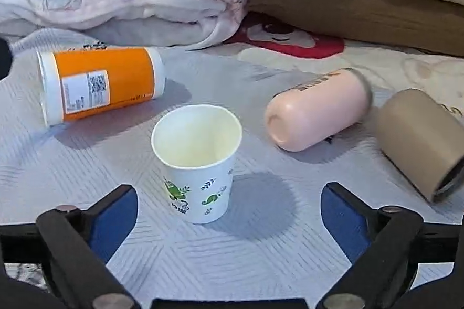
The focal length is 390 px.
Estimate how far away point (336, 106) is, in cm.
37.9
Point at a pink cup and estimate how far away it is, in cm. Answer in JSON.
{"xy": [319, 109], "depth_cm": 37.0}
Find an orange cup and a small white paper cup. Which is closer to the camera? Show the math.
Orange cup: at (101, 92), depth ≈ 38.5 cm
Small white paper cup: at (198, 161), depth ≈ 28.4 cm
Depths: 28.4 < 38.5
Answer: small white paper cup
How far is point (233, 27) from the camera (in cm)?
55.2
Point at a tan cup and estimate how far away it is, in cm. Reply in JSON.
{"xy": [429, 143], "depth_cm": 32.2}
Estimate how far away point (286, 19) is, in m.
0.621
